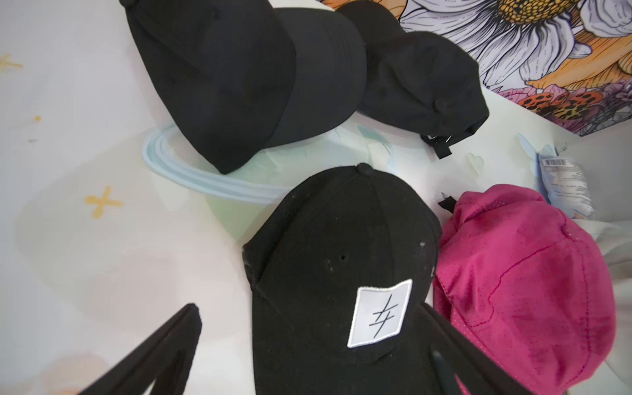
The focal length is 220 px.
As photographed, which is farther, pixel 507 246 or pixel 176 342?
pixel 507 246

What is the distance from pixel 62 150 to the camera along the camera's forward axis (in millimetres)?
176

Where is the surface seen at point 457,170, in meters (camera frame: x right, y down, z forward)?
(0.221, -0.029, 0.330)

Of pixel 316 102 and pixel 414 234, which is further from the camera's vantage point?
pixel 316 102

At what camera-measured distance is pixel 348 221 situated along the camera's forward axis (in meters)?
0.167

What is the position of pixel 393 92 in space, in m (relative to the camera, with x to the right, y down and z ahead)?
(0.092, -0.101, 0.242)

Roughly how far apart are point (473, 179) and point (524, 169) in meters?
0.146

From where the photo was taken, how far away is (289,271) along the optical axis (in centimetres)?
16.9

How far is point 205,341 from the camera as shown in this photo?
0.171 metres

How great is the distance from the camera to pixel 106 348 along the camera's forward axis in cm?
15.2

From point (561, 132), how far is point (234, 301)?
714 mm

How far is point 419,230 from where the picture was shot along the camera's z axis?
0.180 meters

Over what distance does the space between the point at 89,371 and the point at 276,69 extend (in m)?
0.249

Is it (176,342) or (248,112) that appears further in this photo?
(248,112)

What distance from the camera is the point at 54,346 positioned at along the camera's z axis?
5.68 inches

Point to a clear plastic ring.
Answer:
(191, 171)

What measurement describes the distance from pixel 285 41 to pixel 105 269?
0.230 m

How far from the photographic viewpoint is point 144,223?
0.180 metres
